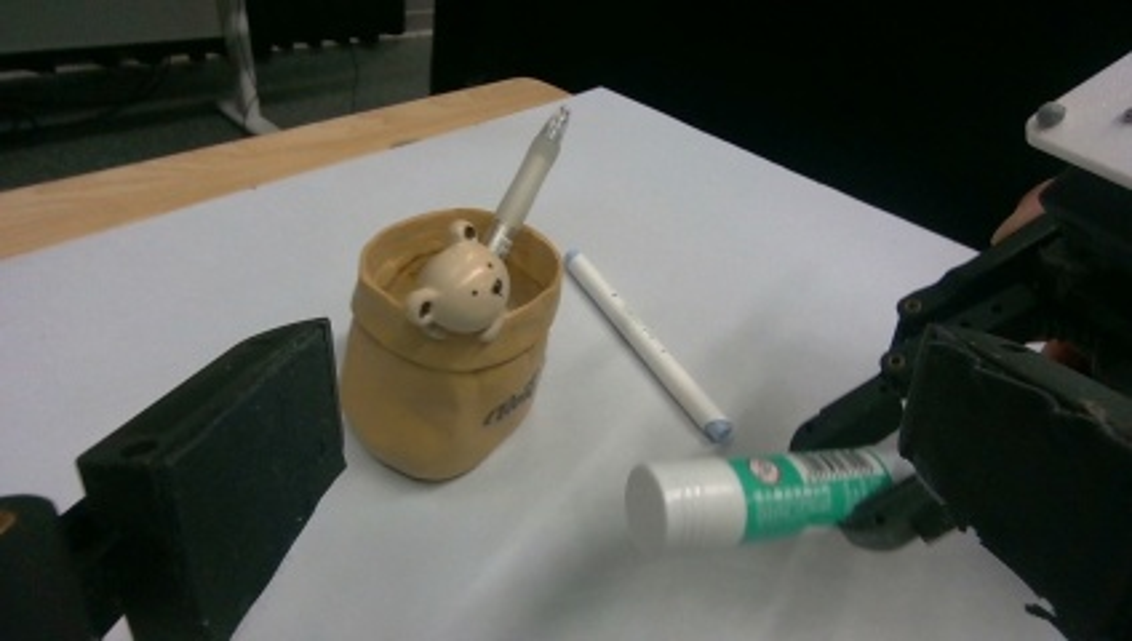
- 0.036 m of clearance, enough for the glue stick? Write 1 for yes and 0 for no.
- 1
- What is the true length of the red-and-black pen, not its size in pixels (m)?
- Not in the image
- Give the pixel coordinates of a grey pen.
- (529, 182)
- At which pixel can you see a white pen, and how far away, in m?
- (647, 345), 0.300 m
